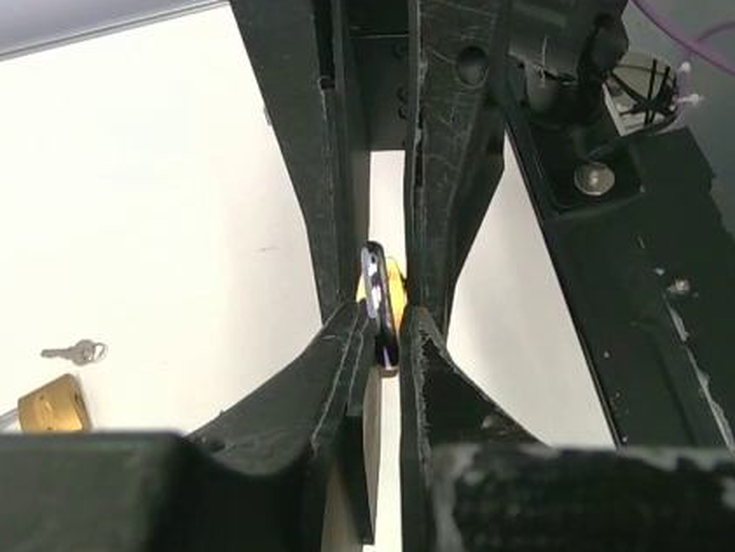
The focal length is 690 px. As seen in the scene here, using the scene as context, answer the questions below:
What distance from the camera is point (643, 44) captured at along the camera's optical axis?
1.887 feet

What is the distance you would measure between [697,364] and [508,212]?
0.174 m

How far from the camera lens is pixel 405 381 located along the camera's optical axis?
102 millimetres

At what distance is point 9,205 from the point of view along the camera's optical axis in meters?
0.621

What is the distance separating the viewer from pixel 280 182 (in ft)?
1.896

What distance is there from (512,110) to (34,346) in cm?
42.6

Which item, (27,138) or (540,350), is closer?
(540,350)

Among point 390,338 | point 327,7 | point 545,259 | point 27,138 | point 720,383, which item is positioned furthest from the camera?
point 27,138

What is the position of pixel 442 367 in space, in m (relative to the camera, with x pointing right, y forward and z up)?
(0.012, 0.105, -0.014)

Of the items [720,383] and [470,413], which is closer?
[470,413]

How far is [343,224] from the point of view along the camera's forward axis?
0.577ft

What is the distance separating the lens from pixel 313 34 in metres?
0.159

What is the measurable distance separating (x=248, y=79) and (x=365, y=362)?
577mm

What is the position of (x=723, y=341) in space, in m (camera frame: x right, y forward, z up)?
(0.241, 0.447, -0.044)

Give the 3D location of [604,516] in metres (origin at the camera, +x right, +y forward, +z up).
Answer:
(0.012, 0.033, -0.012)

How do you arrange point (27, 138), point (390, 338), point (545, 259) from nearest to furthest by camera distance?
point (390, 338)
point (545, 259)
point (27, 138)

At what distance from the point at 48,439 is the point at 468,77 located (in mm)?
142

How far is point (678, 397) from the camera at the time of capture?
437 millimetres

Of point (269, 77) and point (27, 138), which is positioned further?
point (27, 138)

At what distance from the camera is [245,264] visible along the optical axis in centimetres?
54.7

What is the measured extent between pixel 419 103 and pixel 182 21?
1.999 ft

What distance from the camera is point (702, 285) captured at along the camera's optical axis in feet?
1.534

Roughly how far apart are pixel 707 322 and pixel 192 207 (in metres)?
0.411
